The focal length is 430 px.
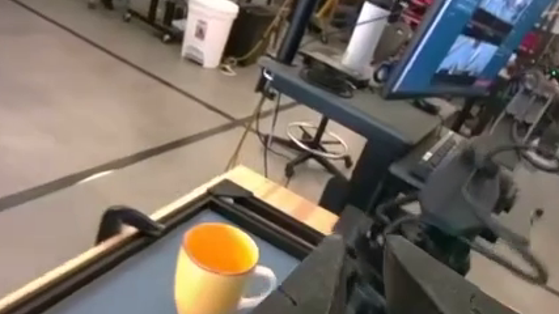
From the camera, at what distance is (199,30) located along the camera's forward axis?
4535mm

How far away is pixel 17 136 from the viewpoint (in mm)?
2350

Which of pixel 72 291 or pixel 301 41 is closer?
pixel 72 291

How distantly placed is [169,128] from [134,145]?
403mm

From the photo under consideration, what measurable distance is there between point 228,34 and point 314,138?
6.407 feet

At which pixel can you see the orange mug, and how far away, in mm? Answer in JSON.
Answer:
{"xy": [220, 272], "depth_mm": 453}

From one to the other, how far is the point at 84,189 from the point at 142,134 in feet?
2.480

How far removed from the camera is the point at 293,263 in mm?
665

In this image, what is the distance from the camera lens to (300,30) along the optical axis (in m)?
1.140

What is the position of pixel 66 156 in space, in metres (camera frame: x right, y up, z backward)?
(-1.100, -0.001, -2.336)

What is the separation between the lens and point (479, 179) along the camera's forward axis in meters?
0.357

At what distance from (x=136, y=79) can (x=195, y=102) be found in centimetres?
51.2

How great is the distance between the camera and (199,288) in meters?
0.464

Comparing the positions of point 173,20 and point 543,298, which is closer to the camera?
point 543,298

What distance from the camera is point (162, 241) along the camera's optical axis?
0.618 m

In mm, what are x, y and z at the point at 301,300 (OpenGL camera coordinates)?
(4, -24, -69)

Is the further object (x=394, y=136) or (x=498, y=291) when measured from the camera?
(x=498, y=291)

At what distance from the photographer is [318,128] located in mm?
3261
